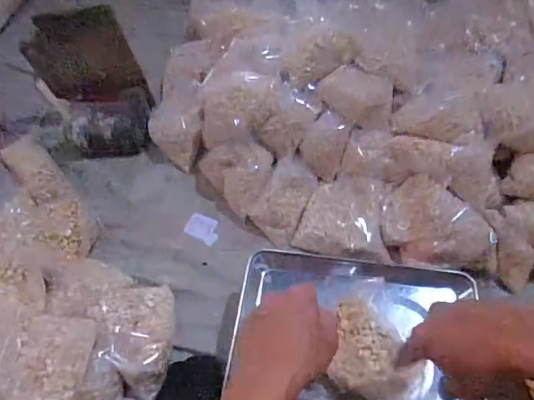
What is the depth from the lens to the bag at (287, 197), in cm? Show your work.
Edges: (301, 162), (265, 235)
Actual size parallel to the image plane ≈ 14.6 cm
Size in pixels = √((301 - 265)² + (235 - 162)²) = 81 px
Focal length ≈ 450 px
Depth = focal length · actual size / size in pixels = 450 · 14.6 / 81 = 81.1 cm
